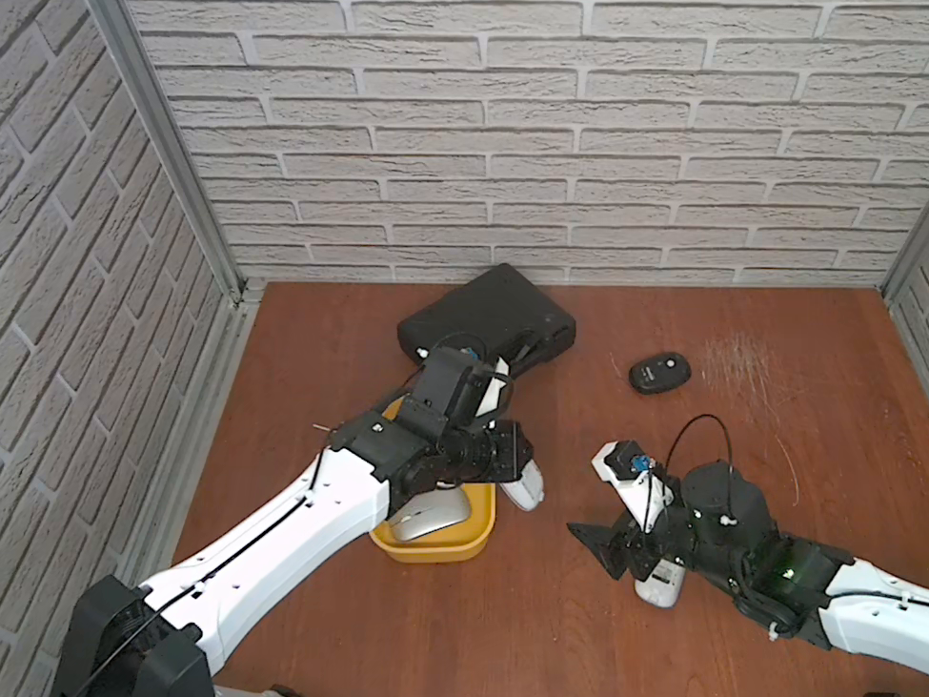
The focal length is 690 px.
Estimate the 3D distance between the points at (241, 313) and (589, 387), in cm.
62.8
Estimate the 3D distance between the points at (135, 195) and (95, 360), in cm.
24.9
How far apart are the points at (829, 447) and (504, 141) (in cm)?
67.0
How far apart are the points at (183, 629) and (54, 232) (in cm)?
58.5
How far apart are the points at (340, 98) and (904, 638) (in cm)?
93.4
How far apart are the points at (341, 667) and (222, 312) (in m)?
0.699
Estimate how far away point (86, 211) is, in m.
0.854
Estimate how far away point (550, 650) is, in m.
0.844
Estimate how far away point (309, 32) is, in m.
0.917
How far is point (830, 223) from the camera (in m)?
1.164
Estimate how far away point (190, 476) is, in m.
1.012
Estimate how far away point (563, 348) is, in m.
1.125
